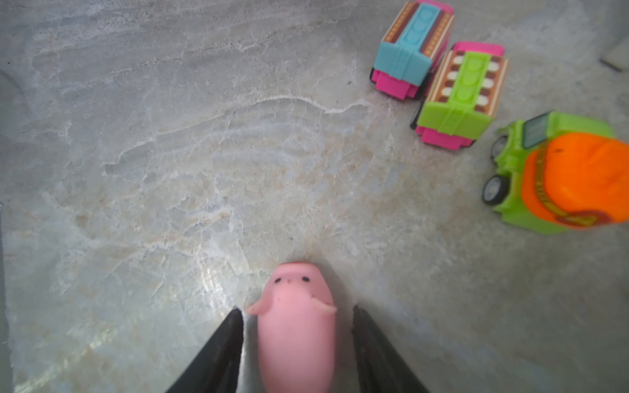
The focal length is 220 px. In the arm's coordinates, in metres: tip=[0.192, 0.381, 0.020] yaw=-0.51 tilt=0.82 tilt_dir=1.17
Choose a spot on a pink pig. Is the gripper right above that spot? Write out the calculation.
Pink pig: pixel (295, 310)
Where the gripper would land: (295, 321)
Offset right in the picture ≈ 0.002 m
Offset up in the picture ≈ 0.006 m
Picture right, in the arm's axes = (cos(yaw), sin(yaw)) = (cos(-0.51), sin(-0.51)) = (0.873, -0.488)
Picture up, in the arm's axes = (-sin(yaw), cos(yaw)) = (0.488, 0.873)
Move = offset right * picture right + offset up * picture up = 0.002 * (0.873, -0.488) + 0.006 * (0.488, 0.873) = (0.005, 0.004) m
Target = tip + move = (0.192, 0.381) + (0.005, 0.004) = (0.197, 0.385) m
Length of the move = sqrt(0.005^2 + 0.004^2) = 0.006 m
Lined up (within 0.02 m)? 0.006 < 0.02, so yes
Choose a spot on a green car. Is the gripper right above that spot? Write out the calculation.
Green car: pixel (523, 138)
Where the gripper would land: (295, 321)
Offset right in the picture ≈ 0.102 m
Offset up in the picture ≈ 0.070 m
Picture right, in the arm's axes = (cos(yaw), sin(yaw)) = (cos(-0.51), sin(-0.51)) = (0.873, -0.488)
Picture up, in the arm's axes = (-sin(yaw), cos(yaw)) = (0.488, 0.873)
Move = offset right * picture right + offset up * picture up = 0.102 * (0.873, -0.488) + 0.070 * (0.488, 0.873) = (0.123, 0.011) m
Target = tip + move = (0.192, 0.381) + (0.123, 0.011) = (0.315, 0.392) m
Length of the move = sqrt(0.123^2 + 0.011^2) = 0.123 m
Lined up (within 0.02 m)? 0.123 >= 0.02, so no
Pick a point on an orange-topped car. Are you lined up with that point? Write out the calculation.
Orange-topped car: pixel (558, 187)
Where the gripper would land: (295, 321)
Offset right in the picture ≈ 0.092 m
Offset up in the picture ≈ 0.042 m
Picture right, in the arm's axes = (cos(yaw), sin(yaw)) = (cos(-0.51), sin(-0.51)) = (0.873, -0.488)
Picture up, in the arm's axes = (-sin(yaw), cos(yaw)) = (0.488, 0.873)
Move = offset right * picture right + offset up * picture up = 0.092 * (0.873, -0.488) + 0.042 * (0.488, 0.873) = (0.101, -0.008) m
Target = tip + move = (0.192, 0.381) + (0.101, -0.008) = (0.293, 0.373) m
Length of the move = sqrt(0.101^2 + (-0.008)^2) = 0.101 m
Lined up (within 0.02 m)? 0.101 >= 0.02, so no
